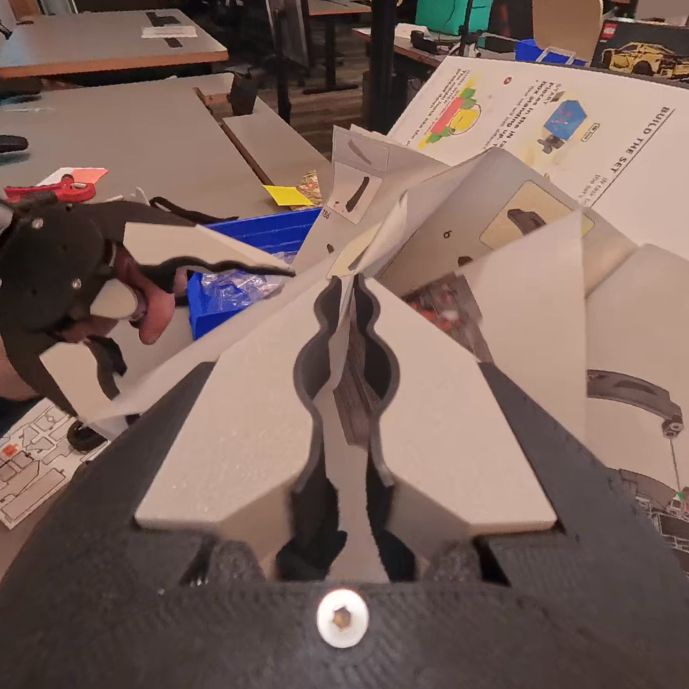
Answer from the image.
Question: please estimate depth for point (679, 348)
[centimetres]
Answer: Approximately 19.3 cm.

Question: From this vantage point, how far off is point (326, 335)? [centimetres]
Answer: 10.6 cm.

Question: Tell me which of the lifted booklet page at (530, 307) and the sticker sheet at (17, 474) sits nearer to the lens.
Answer: the lifted booklet page

